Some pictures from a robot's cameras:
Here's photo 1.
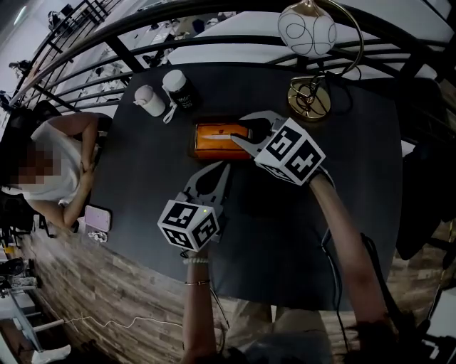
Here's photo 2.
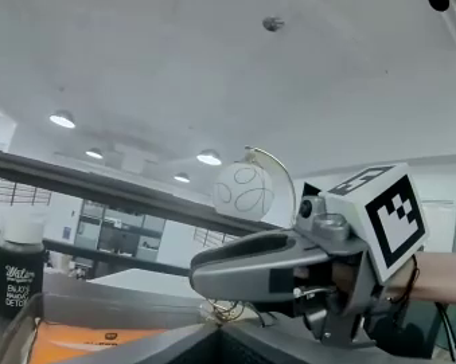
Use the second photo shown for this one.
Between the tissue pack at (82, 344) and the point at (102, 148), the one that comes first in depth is the tissue pack at (82, 344).
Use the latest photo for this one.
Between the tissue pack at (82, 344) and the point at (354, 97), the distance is 3.53 metres.
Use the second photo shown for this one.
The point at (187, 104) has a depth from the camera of 4.03 metres.
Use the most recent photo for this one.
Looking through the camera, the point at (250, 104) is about 3.77 metres away.
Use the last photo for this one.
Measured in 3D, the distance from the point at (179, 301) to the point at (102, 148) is 6.27 metres.
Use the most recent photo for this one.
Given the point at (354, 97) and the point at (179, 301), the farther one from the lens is the point at (354, 97).
